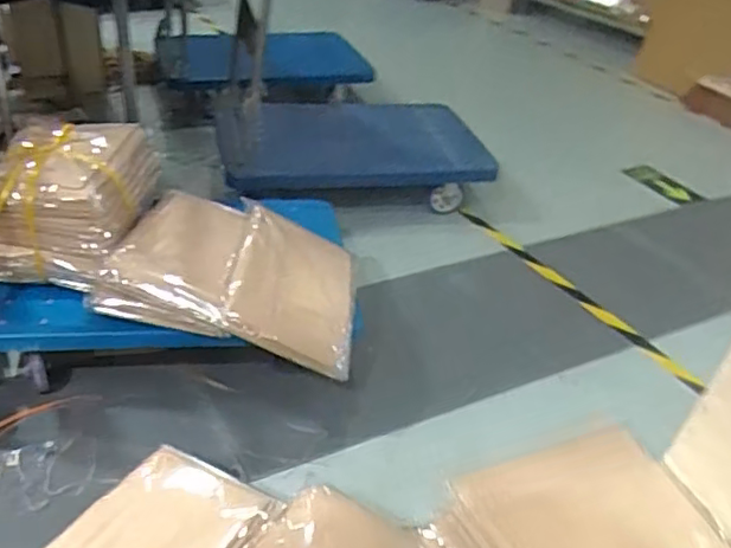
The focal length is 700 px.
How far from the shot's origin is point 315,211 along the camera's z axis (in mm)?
1887

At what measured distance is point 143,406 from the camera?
146.1 centimetres

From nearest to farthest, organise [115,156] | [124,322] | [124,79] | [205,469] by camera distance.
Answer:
[205,469], [124,322], [115,156], [124,79]

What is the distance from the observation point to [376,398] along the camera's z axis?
5.478 ft

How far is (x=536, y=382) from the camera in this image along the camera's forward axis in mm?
1663

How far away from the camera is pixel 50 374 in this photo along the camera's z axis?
1426 mm

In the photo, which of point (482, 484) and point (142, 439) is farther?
point (142, 439)

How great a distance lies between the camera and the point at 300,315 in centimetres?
141.9

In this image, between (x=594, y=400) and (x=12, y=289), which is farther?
(x=594, y=400)

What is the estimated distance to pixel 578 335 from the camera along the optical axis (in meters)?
1.842

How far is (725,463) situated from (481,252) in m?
1.443

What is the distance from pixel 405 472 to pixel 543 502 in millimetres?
756

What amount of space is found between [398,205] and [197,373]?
0.953 metres

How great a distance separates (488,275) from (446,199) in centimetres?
31.4

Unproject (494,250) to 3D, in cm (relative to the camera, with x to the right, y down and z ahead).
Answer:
(38.0, -6.3, 217.7)

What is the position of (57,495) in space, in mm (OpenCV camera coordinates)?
(-579, 414, 1228)

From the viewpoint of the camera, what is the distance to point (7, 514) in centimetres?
118.9

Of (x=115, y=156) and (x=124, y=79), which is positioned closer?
(x=115, y=156)

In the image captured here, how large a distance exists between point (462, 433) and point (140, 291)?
73.4cm

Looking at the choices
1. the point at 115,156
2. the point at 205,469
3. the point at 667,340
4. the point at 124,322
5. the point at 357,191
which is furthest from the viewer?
the point at 357,191

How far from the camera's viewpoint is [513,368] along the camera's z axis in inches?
66.06

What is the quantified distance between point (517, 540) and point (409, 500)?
79.3cm

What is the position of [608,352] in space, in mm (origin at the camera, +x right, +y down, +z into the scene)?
(594, 199, 1791)
